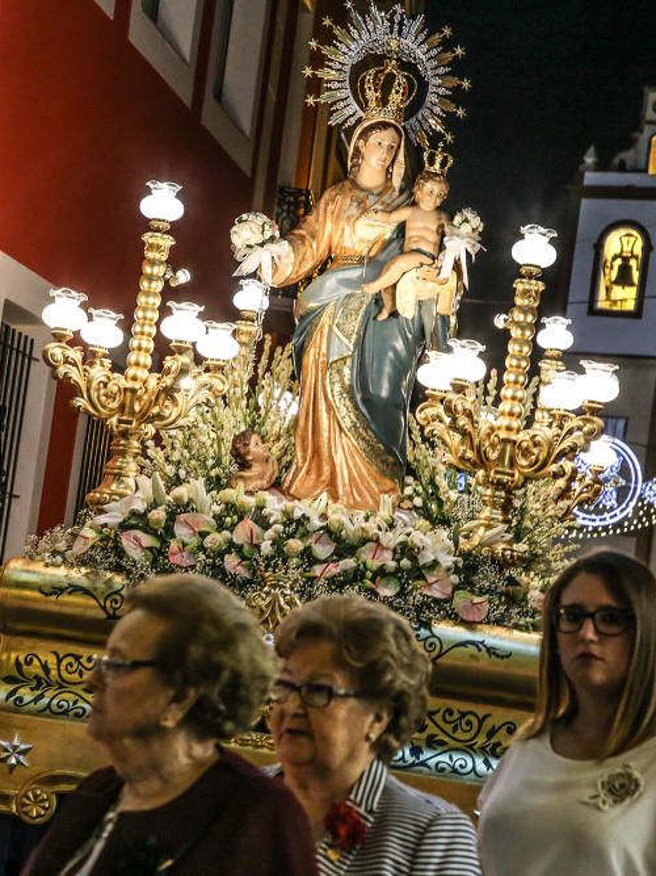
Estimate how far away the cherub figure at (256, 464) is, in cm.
881.2
